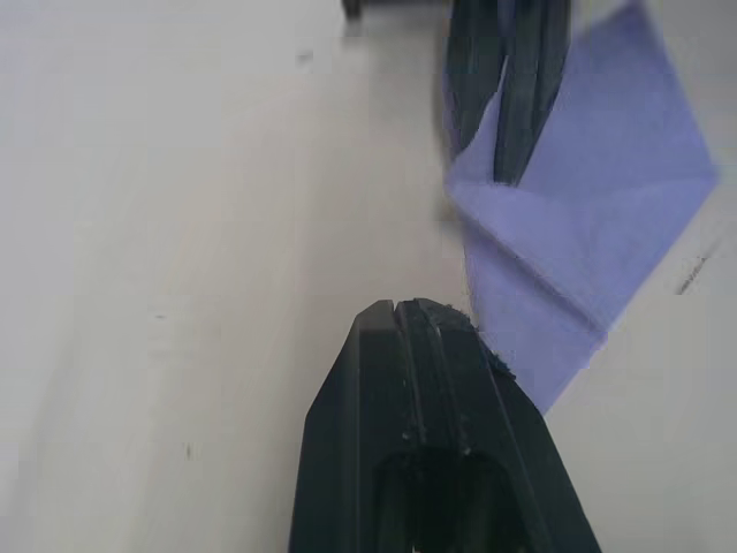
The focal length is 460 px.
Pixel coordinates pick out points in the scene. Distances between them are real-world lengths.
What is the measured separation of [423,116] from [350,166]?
1.22 inches

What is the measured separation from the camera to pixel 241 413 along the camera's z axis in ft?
0.386

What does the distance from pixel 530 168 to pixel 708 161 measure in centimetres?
5.1

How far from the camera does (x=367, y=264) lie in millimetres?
132

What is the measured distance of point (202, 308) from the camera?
5.32 inches

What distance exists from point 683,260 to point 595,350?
1.47 inches

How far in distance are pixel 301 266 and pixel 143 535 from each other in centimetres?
7.9

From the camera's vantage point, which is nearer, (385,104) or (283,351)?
(283,351)

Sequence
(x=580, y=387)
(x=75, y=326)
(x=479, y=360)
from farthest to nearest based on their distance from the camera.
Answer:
(x=75, y=326) > (x=580, y=387) > (x=479, y=360)

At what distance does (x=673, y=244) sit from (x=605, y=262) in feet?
0.066

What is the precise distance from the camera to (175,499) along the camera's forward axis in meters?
0.110

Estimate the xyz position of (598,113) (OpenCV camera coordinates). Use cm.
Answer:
(7.2, -5.1, 14.3)

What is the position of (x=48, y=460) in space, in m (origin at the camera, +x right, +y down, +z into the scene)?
(-0.085, 0.049, 0.120)

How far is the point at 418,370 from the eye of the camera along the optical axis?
2.59 inches

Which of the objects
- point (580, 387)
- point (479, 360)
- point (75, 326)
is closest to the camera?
point (479, 360)

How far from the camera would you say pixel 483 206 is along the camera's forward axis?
0.124 m

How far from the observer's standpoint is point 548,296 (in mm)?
113

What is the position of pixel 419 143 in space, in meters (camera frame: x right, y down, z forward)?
(0.017, -0.044, 0.151)

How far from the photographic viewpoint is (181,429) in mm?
118

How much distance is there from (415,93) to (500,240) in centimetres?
7.2

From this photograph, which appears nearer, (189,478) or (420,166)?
(189,478)

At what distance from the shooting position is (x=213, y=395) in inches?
4.77
